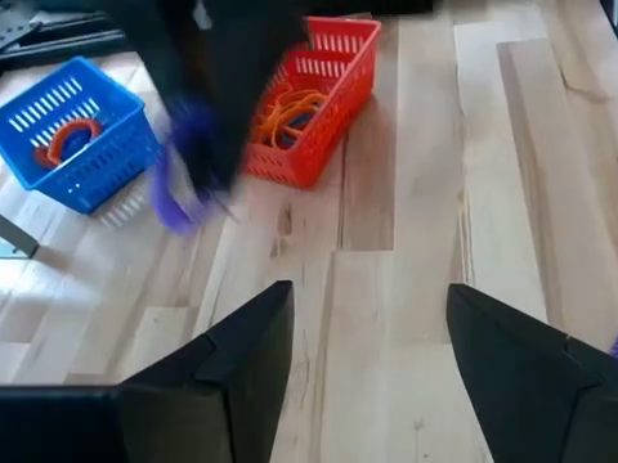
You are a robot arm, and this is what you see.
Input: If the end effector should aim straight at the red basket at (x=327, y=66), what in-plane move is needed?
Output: left: 0.6 inches, up: 2.8 inches
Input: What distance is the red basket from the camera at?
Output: 15.4 inches
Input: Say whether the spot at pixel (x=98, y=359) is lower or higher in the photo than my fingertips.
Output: lower
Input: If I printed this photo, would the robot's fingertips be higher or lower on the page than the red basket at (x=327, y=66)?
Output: lower
